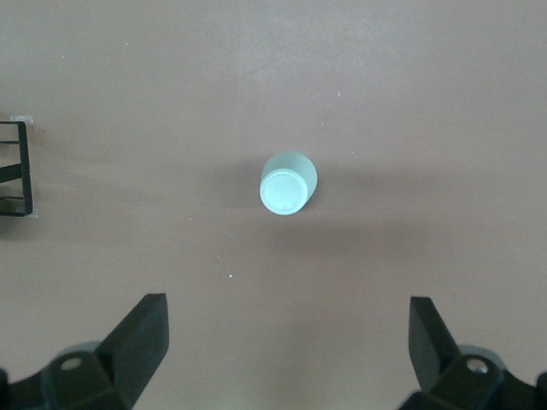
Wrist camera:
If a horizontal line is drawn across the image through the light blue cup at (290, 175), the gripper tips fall below it.
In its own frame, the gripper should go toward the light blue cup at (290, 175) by 0.8 inches to the left and 0.0 inches up.
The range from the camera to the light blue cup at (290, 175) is 18.8 inches.
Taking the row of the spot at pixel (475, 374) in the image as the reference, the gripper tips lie above it.
